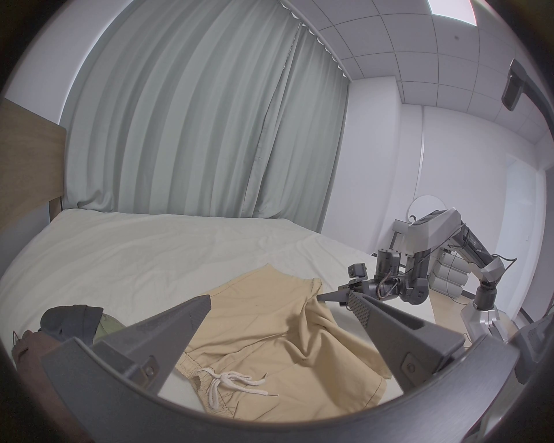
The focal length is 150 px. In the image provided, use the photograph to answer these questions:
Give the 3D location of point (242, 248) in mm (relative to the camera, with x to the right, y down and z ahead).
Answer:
(-164, 125, 705)

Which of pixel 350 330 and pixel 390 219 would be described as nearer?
pixel 350 330

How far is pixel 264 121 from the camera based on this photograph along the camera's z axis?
1.19m

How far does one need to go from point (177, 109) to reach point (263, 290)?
1159 millimetres

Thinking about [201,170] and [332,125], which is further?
[332,125]

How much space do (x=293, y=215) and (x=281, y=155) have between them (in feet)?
2.59

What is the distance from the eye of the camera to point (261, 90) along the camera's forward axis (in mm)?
1063

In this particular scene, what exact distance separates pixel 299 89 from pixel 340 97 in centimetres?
104.2

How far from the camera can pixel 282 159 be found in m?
1.44

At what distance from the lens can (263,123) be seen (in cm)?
118.5

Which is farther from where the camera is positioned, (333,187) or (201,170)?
(333,187)

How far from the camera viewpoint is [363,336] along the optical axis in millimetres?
295

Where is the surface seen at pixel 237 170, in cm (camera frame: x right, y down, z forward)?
(-34.2, -44.0, 122.0)

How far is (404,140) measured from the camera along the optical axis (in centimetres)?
186.1

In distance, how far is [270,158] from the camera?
138.0 cm

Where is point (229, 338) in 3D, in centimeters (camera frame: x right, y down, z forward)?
(-7.9, 19.3, 20.3)

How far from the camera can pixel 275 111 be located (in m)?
1.16

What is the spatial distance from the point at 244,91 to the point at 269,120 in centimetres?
32.9

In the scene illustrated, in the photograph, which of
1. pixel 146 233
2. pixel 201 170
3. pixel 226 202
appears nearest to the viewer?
pixel 146 233

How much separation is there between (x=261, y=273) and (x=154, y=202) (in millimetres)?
891

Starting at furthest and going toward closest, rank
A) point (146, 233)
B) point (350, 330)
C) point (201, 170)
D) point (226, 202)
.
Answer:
1. point (226, 202)
2. point (201, 170)
3. point (146, 233)
4. point (350, 330)

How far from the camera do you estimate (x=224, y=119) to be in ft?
3.12

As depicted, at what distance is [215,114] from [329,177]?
5.746ft
